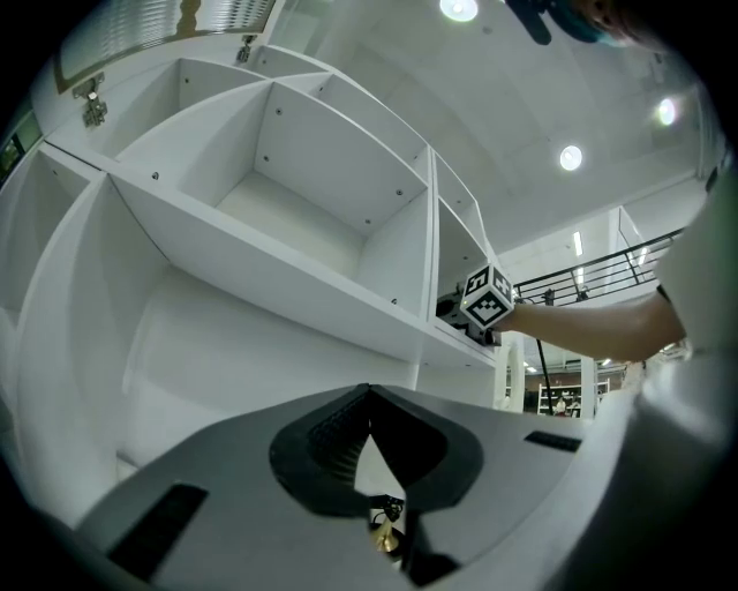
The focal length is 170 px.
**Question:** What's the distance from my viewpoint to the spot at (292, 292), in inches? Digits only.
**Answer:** 7.9

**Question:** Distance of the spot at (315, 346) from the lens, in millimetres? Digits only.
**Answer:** 384

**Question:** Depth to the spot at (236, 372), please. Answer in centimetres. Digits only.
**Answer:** 28.0

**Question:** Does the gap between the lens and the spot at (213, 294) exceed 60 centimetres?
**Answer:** no

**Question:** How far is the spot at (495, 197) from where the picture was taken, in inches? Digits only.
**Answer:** 113.7

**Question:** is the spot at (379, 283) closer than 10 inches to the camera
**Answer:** no

